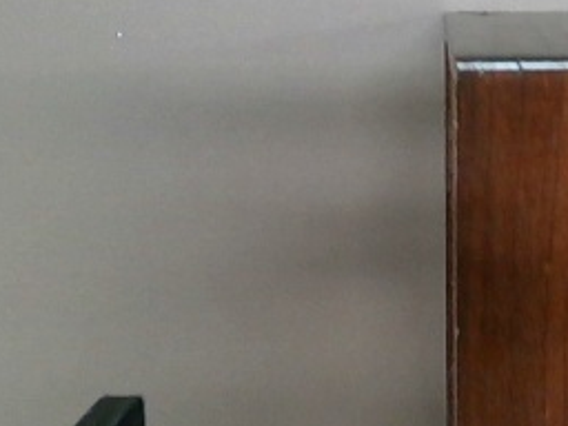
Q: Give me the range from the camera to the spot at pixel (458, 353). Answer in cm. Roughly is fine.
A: Estimated at 36 centimetres.
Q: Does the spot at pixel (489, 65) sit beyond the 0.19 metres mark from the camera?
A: yes
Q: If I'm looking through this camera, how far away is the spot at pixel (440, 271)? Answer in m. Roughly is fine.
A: Its depth is about 0.57 metres.
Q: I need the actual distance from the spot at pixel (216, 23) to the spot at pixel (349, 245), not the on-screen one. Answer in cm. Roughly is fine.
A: ~17 centimetres
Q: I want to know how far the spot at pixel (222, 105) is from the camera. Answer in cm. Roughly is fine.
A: It's about 56 centimetres away.
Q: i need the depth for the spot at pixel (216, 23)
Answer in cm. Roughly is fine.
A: Estimated at 54 centimetres.
